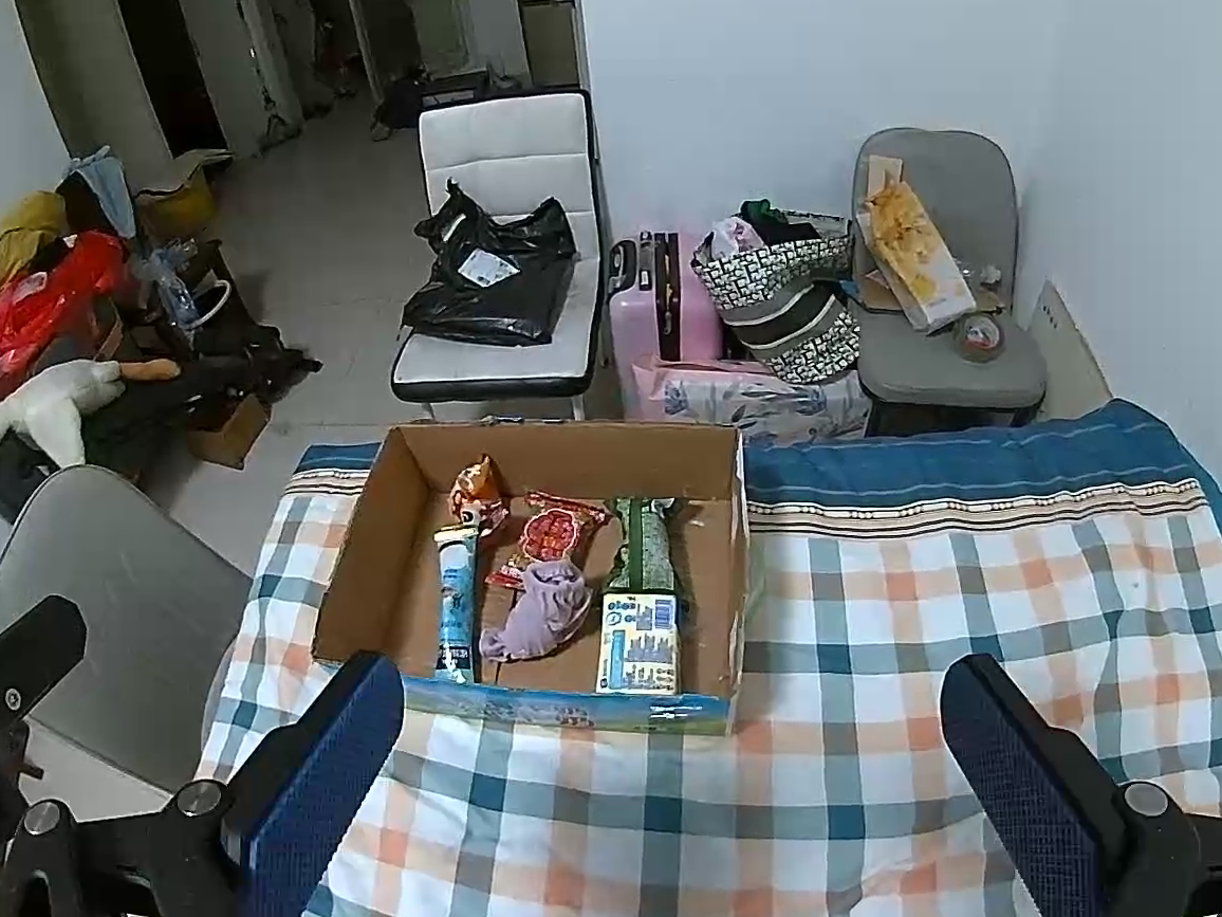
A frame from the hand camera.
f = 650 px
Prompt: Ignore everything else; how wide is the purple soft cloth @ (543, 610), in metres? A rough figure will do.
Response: 0.05 metres.

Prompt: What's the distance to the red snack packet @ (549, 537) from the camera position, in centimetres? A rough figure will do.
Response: 60 centimetres.

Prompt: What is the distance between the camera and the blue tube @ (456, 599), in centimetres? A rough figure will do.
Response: 55 centimetres.

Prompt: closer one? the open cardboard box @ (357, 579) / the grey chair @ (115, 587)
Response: The open cardboard box.

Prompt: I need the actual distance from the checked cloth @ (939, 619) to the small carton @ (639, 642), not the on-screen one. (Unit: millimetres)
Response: 273 millimetres.

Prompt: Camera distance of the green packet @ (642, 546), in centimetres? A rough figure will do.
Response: 56 centimetres.

